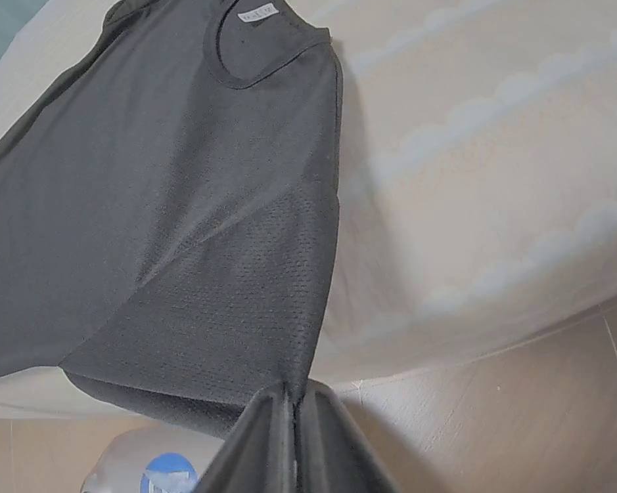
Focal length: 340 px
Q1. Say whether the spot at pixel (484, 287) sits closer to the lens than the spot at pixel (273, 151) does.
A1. yes

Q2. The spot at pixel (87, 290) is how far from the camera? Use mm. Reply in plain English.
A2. I'd estimate 208mm.

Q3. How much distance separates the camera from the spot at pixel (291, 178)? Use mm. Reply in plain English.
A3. Depth: 173mm.

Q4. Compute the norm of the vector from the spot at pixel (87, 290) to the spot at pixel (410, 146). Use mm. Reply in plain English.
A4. approx 225mm

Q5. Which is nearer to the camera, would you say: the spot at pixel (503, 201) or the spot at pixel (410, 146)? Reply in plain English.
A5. The spot at pixel (503, 201), it seems.

